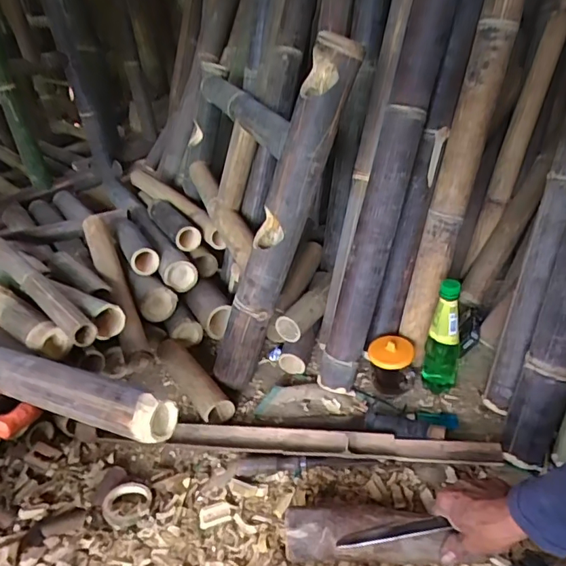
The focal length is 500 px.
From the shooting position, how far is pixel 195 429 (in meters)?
0.846

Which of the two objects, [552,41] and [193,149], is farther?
[193,149]

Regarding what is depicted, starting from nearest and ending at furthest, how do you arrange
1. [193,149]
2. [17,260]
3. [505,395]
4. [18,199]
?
[505,395], [17,260], [193,149], [18,199]

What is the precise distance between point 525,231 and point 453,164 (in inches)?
14.76

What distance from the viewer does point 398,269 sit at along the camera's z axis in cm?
89.1

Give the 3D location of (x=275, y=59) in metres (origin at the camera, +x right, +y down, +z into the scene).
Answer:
(-0.016, -0.457, 1.022)

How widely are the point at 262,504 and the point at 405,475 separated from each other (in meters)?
0.217

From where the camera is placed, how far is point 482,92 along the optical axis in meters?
0.764

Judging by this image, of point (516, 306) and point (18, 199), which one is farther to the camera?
point (18, 199)

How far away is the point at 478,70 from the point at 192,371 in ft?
2.302

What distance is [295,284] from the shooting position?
1.117 metres

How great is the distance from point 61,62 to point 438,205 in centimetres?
146.9

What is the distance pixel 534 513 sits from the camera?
0.492 m

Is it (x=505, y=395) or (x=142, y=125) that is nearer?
(x=505, y=395)

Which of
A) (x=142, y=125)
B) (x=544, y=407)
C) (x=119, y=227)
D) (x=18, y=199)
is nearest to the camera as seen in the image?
(x=544, y=407)

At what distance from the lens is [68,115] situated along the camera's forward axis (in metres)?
2.400

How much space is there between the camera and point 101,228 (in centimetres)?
115.2

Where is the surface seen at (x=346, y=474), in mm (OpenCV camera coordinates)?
(97, 292, 762)

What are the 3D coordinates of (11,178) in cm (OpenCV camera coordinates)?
(-109.0, -42.2, 200.9)

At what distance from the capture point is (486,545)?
21.50 inches

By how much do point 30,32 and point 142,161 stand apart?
0.590 meters

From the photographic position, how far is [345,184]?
1064mm

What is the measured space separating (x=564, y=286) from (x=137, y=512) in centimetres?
68.1
